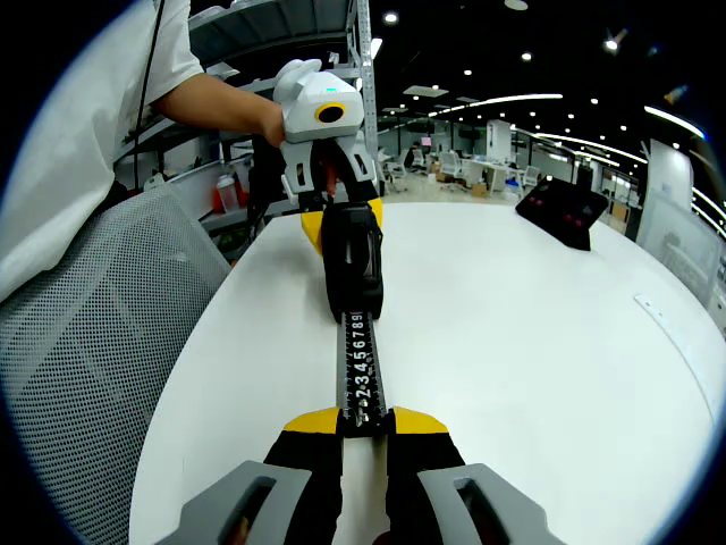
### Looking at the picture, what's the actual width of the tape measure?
Around 0.021 m.

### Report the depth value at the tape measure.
Around 0.114 m.

